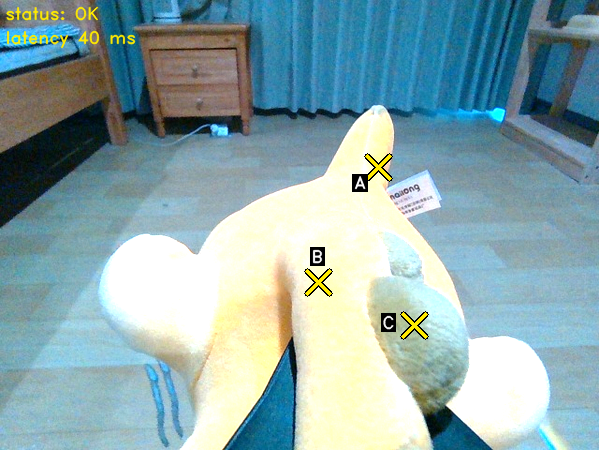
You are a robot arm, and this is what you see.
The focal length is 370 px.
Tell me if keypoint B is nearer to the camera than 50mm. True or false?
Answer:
False
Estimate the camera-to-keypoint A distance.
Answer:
The distance between the lens and keypoint A is 210mm.
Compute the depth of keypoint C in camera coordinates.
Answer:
From where the picture was taken, keypoint C is about 64mm away.
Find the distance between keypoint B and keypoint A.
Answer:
A straight line from keypoint B to keypoint A would be 146mm long.
